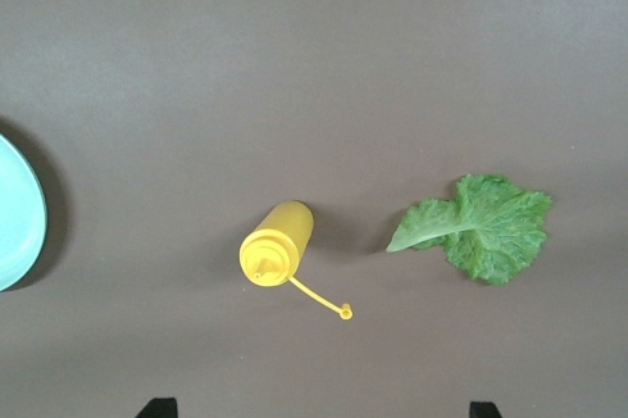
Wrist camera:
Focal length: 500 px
**Tap the yellow squeeze bottle near x=273, y=249 on its side farthest from the leaf. Does it scoot right or left as the camera sees it?**
right

**After a left-right flip of the image, is the yellow squeeze bottle near x=273, y=249 to the right or left of the leaf?**
right

